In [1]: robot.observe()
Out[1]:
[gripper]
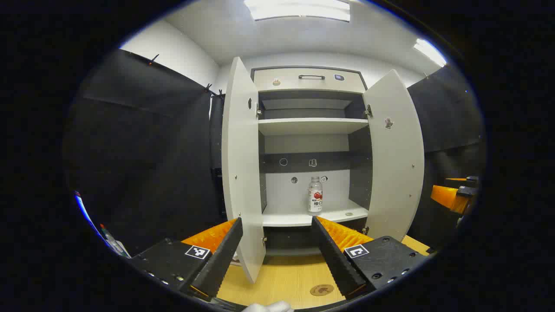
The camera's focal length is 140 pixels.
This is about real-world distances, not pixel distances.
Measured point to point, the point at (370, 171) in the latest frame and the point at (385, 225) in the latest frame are 26.8 centimeters apart.
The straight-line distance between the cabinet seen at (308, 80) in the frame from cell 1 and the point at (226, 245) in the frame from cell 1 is 61.2 centimeters.
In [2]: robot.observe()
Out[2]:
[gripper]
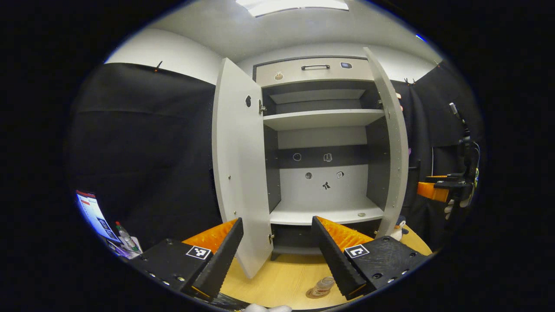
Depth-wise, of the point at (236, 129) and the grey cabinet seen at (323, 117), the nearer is the point at (236, 129).
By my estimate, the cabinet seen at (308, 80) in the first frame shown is 47.9 centimeters from the camera.
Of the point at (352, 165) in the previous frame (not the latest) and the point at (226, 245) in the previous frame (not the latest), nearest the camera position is the point at (226, 245) in the previous frame (not the latest).
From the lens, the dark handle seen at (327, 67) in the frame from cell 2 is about 39.9 centimeters away.
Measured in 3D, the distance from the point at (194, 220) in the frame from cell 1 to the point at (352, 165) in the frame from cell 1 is 109.6 centimeters.
